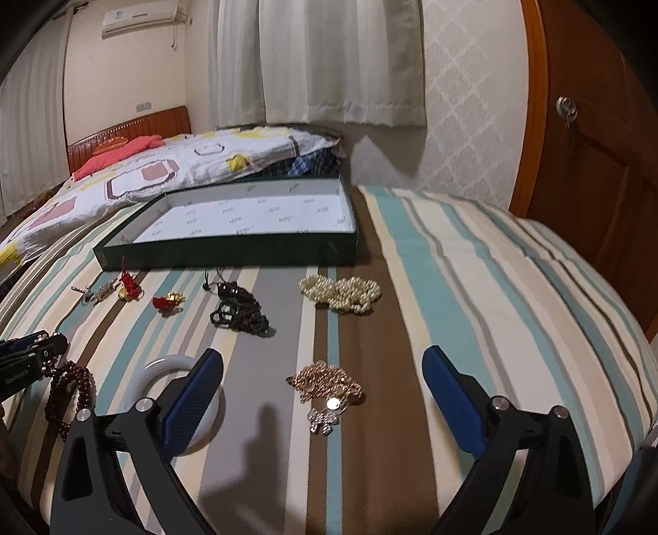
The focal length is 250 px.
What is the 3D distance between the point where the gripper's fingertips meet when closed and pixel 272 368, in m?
0.047

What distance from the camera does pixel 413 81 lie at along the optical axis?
0.587 metres

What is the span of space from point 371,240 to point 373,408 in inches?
7.67

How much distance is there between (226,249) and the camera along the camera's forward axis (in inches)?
9.12

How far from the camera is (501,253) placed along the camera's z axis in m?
0.269

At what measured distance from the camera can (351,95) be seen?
770mm

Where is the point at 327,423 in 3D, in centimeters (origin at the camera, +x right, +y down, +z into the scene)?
(0.4, 7.9, 12.5)

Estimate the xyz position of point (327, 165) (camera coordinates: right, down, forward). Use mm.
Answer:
(28, -490, 979)

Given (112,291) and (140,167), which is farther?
(140,167)

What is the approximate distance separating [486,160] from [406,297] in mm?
722

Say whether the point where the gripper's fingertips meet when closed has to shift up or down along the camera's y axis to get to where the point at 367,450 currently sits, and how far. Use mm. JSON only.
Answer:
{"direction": "down", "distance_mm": 53}

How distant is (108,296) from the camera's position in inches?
8.24

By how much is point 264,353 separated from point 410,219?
10.82 inches

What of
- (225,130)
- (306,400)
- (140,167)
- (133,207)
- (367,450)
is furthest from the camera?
(225,130)

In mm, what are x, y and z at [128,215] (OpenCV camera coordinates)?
(-416, -146, 415)

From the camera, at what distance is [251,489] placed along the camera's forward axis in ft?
0.304

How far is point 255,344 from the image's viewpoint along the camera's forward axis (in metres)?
0.171

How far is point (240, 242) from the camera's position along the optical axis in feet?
0.745

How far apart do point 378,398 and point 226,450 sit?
0.307ft

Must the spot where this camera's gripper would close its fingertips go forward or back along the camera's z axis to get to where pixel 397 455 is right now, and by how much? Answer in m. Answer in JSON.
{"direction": "back", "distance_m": 0.022}

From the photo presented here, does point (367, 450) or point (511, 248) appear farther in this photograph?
point (511, 248)

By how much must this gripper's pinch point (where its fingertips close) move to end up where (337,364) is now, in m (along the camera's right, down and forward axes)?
(0.010, 0.017, 0.029)

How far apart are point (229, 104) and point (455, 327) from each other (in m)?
1.647

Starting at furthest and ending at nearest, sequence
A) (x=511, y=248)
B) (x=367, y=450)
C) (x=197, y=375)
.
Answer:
(x=511, y=248) > (x=367, y=450) > (x=197, y=375)

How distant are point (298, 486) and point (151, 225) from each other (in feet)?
1.378

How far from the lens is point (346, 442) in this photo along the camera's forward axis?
116 mm

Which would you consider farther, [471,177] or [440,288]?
[471,177]
